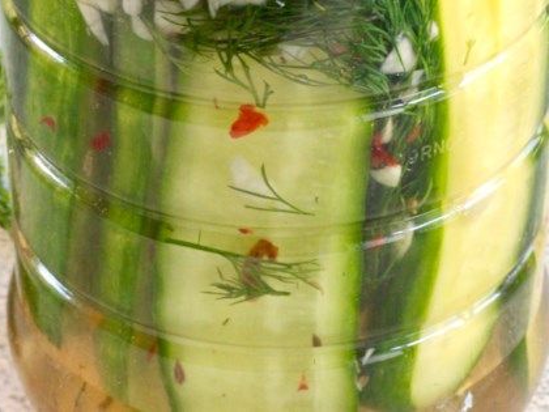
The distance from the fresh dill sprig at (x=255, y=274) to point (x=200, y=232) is 0.6 inches.
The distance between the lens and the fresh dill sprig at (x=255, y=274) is 16.3 inches.
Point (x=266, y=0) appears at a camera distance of 14.8 inches.
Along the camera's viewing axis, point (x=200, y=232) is 16.3 inches out.
